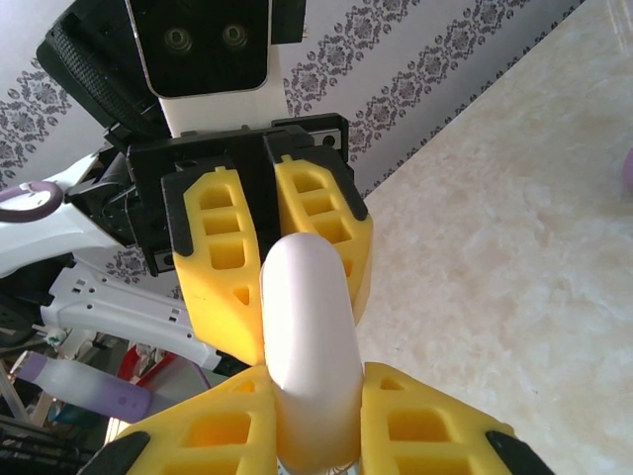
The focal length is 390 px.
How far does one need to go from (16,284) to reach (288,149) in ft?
1.298

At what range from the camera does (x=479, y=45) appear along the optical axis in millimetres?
683

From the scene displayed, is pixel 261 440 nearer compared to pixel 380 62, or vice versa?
pixel 261 440

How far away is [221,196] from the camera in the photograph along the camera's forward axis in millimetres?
134

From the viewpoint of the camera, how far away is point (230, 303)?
4.24 inches

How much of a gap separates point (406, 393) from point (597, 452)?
0.328 meters

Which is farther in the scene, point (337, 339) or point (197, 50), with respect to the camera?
point (197, 50)

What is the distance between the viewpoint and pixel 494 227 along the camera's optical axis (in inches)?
19.13

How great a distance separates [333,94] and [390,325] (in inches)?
15.94

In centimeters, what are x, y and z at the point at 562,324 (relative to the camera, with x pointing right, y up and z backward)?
(23.5, -7.9, -36.8)

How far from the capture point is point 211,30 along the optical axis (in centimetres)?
12.3

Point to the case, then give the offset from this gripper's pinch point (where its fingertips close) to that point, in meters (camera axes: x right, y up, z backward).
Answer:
(307,327), offset (-0.003, 0.017, 0.009)

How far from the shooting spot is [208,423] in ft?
0.232

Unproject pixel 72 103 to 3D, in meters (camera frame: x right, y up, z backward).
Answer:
(-0.374, 0.212, -0.590)

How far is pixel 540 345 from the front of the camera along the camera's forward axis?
14.60 inches

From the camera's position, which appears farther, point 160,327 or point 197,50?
point 160,327

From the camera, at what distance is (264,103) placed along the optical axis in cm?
15.8

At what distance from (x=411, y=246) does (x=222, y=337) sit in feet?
1.572
